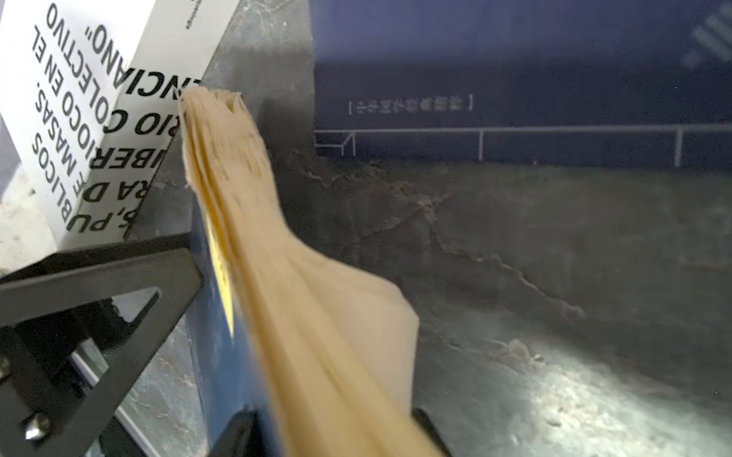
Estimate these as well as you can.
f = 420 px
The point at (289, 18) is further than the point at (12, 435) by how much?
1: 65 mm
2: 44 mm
1
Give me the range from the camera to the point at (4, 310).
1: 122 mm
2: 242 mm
1
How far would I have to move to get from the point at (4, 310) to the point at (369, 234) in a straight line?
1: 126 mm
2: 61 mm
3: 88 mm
1
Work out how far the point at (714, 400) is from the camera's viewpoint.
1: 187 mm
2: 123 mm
2
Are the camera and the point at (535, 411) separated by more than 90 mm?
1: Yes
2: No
1
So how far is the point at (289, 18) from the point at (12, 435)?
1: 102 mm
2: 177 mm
2
